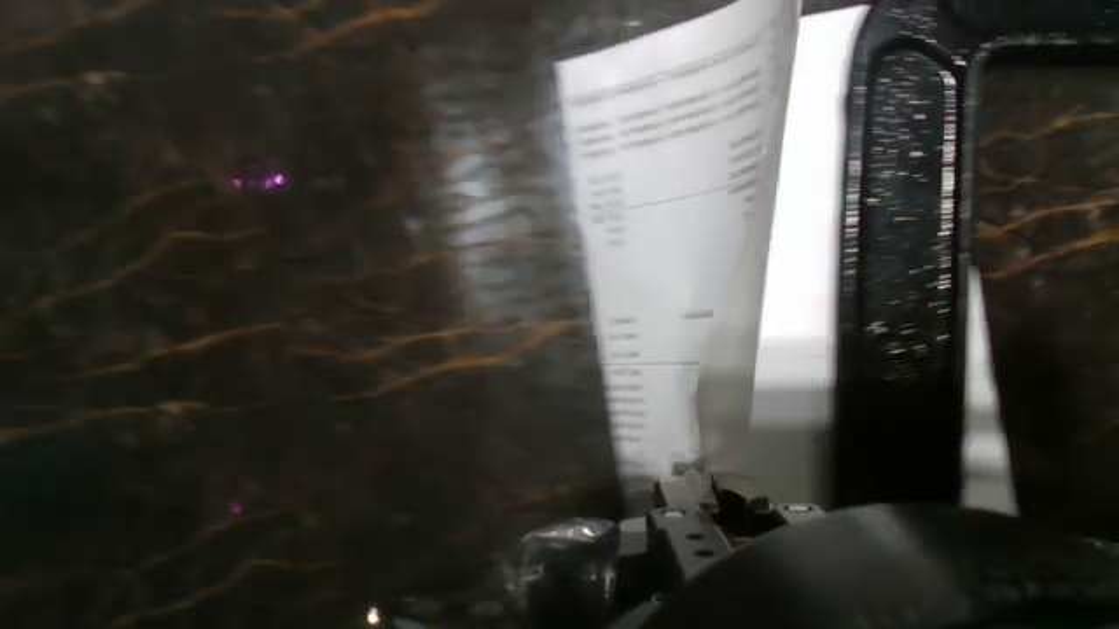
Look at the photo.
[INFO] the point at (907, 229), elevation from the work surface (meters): 0.015
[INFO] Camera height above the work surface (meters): 0.326
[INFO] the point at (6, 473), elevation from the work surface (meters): 0.000
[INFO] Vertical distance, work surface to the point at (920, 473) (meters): 0.017
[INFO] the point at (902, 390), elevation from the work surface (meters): 0.015
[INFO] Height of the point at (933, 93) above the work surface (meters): 0.017
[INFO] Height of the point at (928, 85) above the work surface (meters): 0.017
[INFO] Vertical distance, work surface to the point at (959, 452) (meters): 0.017
